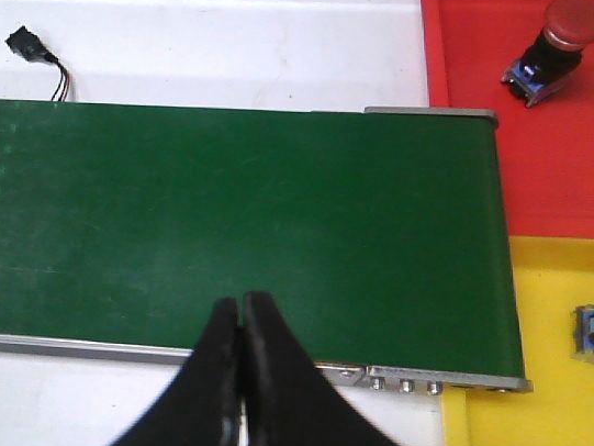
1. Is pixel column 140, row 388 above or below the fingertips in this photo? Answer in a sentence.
Pixel column 140, row 388 appears below the fingertips in the photo.
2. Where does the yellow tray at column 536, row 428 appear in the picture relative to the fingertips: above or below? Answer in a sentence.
The yellow tray at column 536, row 428 appears below the fingertips in the picture.
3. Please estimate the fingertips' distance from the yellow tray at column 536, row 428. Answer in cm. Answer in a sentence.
The gap from the gripper tips to the yellow tray is around 27 cm.
